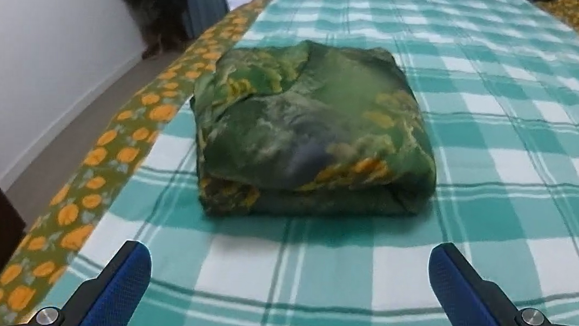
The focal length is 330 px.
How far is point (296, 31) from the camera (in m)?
0.857
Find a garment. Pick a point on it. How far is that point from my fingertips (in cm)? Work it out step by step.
Where the fingertips would meet: at (287, 239), depth ≈ 13.1 cm
Garment: at (307, 127), depth ≈ 33.7 cm
Forward = object depth − fingertip depth = 33.7 − 13.1 = 20.6 cm
Right of the fingertips ≈ 2.0 cm
Down from the fingertips ≈ -6.0 cm
Total distance = √(forward² + right² + down²) = √(20.6² + 2.0² + (-6.0)²) = 21.5 cm
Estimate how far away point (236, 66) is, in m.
0.412
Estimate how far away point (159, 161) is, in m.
0.457
